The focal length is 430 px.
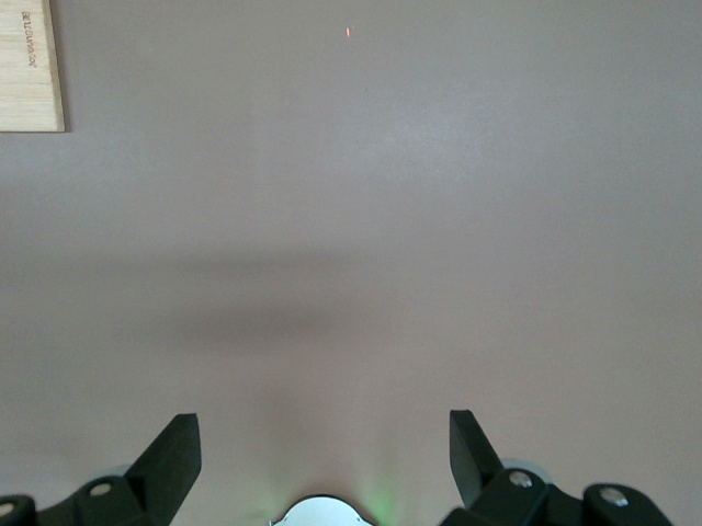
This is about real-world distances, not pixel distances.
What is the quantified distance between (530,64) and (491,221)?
8.93 inches

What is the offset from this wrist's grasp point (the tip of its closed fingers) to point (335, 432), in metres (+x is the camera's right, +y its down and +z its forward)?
(-0.020, 0.220, 0.542)

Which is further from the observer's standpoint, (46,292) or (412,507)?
(412,507)

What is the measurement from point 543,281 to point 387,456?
15.14 inches

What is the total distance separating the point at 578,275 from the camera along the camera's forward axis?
64.8cm

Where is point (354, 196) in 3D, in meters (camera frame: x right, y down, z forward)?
(0.002, -0.101, 0.633)

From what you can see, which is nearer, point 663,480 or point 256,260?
point 256,260

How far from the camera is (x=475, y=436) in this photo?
127mm

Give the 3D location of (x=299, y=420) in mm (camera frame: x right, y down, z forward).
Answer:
(-89, 259, 703)

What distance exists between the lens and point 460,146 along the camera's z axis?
0.616 m

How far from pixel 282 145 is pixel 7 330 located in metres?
0.542

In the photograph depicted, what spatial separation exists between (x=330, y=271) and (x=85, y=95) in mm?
440

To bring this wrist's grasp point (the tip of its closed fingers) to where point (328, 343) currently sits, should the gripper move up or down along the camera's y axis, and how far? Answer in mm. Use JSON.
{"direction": "down", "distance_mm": 66}

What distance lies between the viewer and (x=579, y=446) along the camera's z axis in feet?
2.302

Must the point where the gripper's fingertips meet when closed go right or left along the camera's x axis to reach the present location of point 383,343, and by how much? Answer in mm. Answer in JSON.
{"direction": "right", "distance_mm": 58}

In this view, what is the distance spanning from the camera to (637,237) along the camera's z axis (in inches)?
25.03

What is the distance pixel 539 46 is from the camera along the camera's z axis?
589 mm

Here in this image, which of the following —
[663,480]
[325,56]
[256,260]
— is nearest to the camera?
[325,56]

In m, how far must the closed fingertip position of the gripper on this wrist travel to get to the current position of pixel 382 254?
0.494

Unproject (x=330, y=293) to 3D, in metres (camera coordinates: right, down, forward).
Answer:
(-0.036, 0.044, 0.661)

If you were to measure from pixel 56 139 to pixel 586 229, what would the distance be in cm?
80.2

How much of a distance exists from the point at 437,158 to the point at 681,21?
1.233ft

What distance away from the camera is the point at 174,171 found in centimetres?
63.0

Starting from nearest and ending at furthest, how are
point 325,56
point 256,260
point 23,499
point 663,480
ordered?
point 23,499, point 325,56, point 256,260, point 663,480

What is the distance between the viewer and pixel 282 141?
2.034 ft

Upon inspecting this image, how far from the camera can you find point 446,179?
62.6cm

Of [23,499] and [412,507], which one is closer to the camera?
[23,499]
